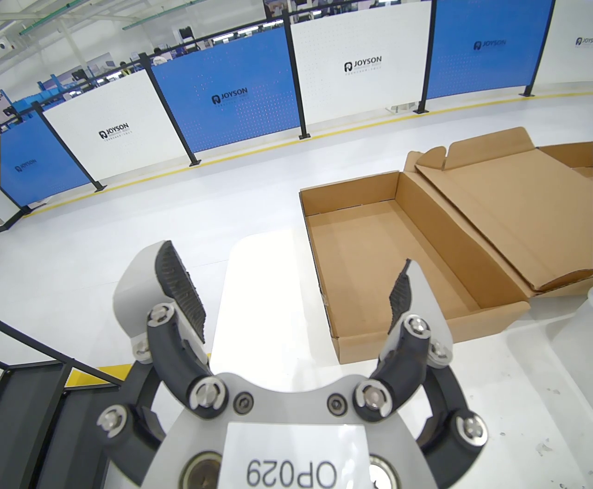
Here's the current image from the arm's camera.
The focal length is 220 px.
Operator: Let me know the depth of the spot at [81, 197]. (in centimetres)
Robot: Approximately 277.7 centimetres.
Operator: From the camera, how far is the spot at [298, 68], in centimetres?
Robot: About 225.4 centimetres.
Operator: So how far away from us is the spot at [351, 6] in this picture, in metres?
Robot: About 1.950 metres.
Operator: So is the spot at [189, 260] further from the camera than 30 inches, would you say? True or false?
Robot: True.
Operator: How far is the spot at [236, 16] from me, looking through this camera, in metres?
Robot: 2.810 metres, roughly.
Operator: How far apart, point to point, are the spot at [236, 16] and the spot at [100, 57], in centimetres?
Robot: Looks like 214.3 centimetres.
